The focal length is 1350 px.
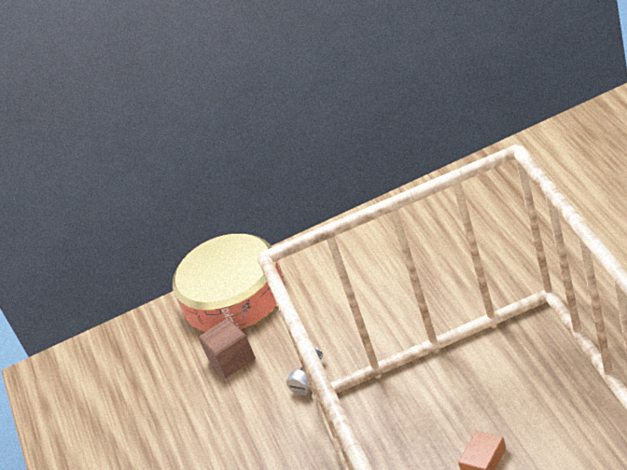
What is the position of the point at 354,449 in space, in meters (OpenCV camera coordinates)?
(0.022, 0.116, 0.732)

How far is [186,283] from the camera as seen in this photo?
105.1cm

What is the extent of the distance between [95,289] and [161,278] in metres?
0.069

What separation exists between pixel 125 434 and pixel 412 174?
0.533 meters

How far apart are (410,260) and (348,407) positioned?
0.392 ft

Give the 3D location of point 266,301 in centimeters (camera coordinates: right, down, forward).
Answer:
(-3.6, 5.1, 103.9)

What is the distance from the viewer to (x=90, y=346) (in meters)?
1.079

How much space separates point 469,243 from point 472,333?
8.0 cm

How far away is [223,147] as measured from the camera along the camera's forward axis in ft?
4.329

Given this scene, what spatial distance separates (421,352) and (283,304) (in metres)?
0.167

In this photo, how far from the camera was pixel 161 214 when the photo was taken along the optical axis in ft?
4.389

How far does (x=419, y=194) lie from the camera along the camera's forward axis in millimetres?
883

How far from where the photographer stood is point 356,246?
1084 millimetres

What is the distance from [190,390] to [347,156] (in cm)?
43.5

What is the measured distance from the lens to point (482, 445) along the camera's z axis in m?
0.881

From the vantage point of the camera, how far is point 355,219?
0.880 meters

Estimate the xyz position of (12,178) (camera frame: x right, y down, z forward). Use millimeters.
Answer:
(-281, -53, 1258)

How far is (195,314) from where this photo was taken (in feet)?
3.407
